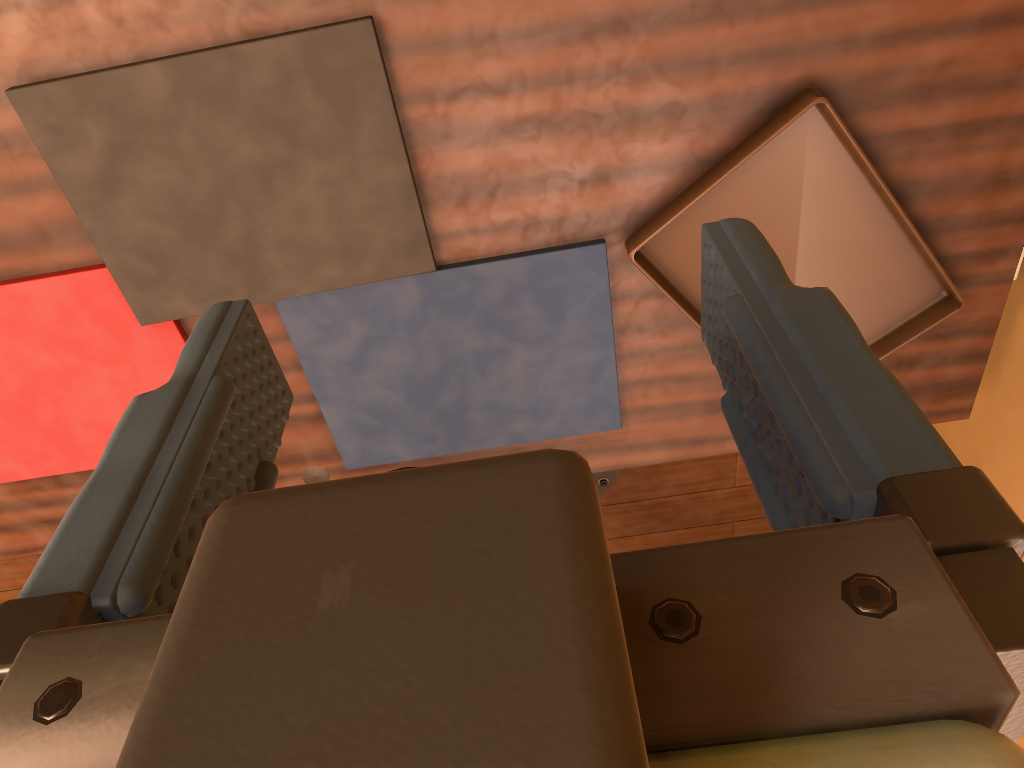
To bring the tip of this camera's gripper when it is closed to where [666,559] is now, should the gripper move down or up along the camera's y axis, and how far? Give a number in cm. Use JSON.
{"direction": "down", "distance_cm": 3.3}

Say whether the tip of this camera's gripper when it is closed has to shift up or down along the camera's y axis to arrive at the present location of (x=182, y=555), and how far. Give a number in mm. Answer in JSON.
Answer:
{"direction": "down", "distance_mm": 41}

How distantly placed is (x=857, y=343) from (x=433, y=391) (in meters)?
0.813

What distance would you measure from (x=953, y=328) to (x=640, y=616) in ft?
3.265

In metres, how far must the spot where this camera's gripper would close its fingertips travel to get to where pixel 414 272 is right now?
0.658

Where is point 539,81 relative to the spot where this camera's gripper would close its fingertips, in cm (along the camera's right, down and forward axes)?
(3.3, -27.6, 53.5)

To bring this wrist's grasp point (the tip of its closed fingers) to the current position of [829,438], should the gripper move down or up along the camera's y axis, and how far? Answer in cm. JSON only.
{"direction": "down", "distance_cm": 2.2}

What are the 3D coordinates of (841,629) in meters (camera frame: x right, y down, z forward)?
(0.029, 0.022, 0.064)

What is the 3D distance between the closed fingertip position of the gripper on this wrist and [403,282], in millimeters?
668

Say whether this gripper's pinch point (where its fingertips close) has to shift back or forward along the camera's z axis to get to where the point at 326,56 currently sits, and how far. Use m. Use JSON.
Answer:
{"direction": "forward", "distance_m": 0.498}

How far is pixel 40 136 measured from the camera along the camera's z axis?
67.5 centimetres

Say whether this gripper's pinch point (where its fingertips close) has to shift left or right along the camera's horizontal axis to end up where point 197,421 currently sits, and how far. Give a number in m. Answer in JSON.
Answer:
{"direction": "left", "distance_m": 0.047}

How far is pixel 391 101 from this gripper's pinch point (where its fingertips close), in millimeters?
595

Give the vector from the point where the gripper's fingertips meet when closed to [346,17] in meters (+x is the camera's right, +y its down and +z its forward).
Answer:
(-0.143, -0.317, 0.493)

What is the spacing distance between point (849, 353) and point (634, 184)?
2.269ft

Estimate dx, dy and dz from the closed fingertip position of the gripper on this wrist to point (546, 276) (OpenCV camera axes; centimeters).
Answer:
(4.5, -10.6, 65.4)

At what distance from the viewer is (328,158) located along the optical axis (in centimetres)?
71.2

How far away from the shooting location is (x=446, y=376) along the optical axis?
2.930 ft

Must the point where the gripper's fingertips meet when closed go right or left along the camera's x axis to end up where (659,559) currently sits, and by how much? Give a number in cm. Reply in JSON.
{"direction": "right", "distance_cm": 2.1}

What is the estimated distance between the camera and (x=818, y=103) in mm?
709
